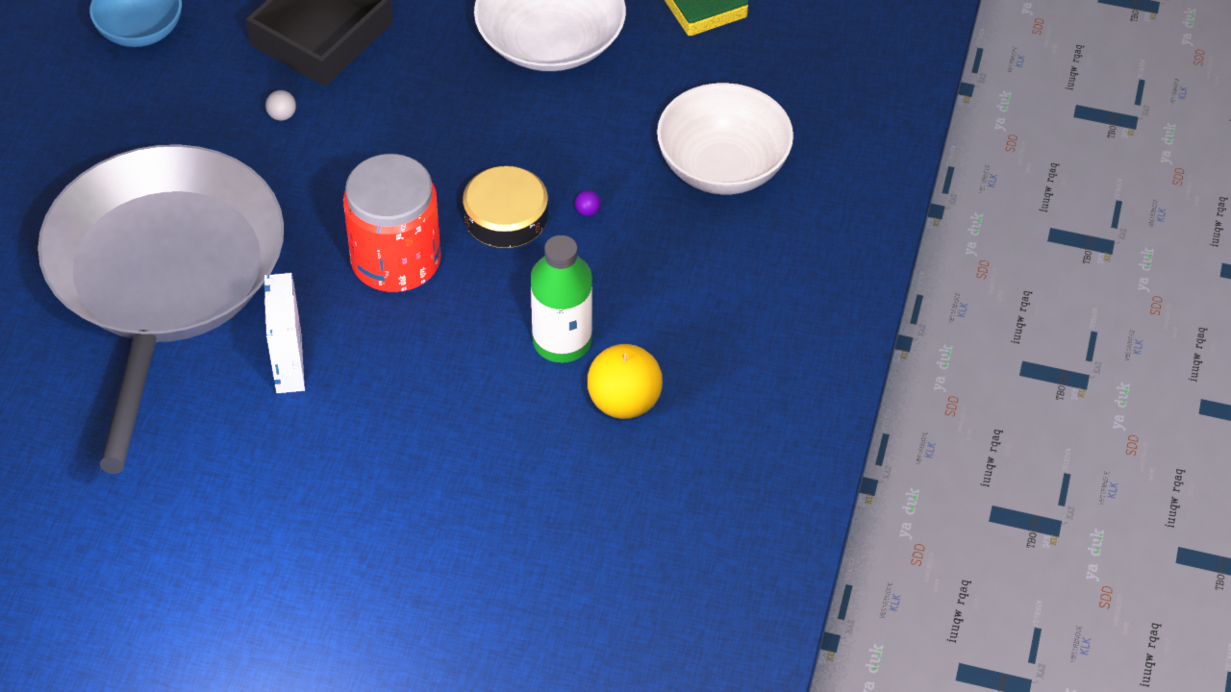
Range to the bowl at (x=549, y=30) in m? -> 2.71 m
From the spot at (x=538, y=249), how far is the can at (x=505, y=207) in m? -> 0.05 m
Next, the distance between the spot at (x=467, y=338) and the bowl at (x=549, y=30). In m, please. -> 0.42 m
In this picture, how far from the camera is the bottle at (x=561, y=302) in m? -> 2.37 m
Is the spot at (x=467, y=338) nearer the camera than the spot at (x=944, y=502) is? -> Yes
